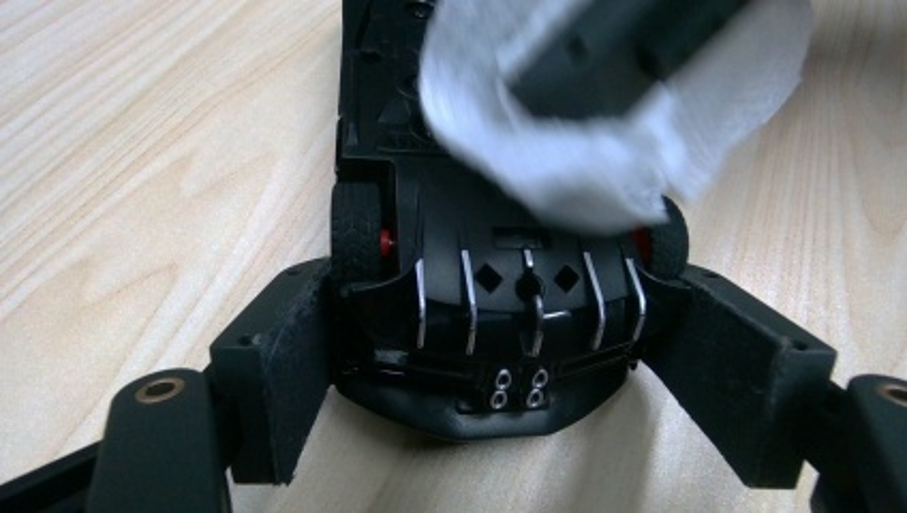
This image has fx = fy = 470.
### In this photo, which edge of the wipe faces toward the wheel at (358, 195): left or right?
left

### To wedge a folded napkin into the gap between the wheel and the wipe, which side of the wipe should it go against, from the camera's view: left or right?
left

